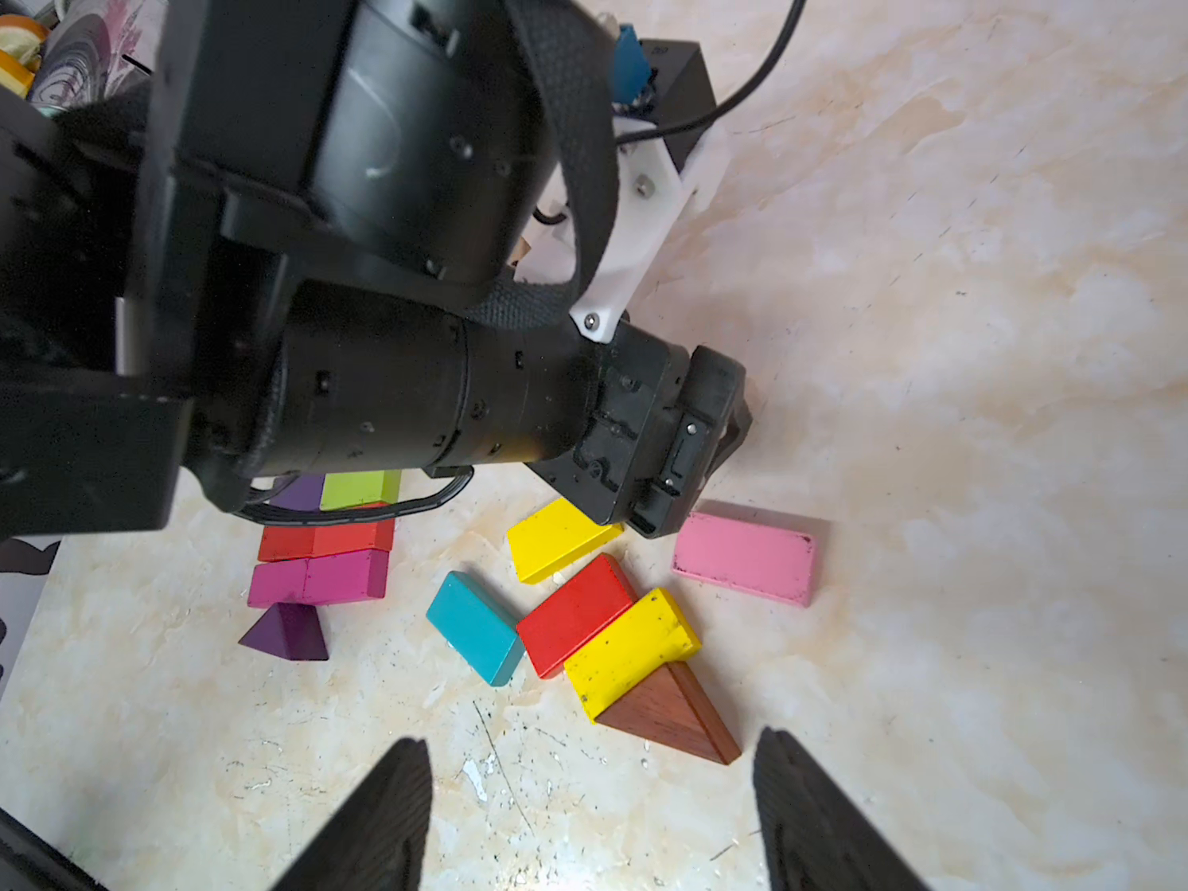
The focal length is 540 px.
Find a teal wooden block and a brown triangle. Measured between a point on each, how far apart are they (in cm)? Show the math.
Teal wooden block: pixel (473, 621), depth ≈ 29.7 cm
Brown triangle: pixel (664, 710), depth ≈ 22.5 cm
Gap across the image ≈ 9.7 cm
Depth gap = 29.7 − 22.5 = 7.2 cm
Distance = √(gap across the image² + depth gap²) = √(9.7² + 7.2²) = 12.1 cm
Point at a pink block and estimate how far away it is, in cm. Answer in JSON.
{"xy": [738, 554], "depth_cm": 24.6}
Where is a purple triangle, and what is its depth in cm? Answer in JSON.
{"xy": [286, 631], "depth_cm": 34.5}
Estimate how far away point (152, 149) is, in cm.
9.0
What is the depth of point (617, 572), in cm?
27.3
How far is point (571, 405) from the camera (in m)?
0.19
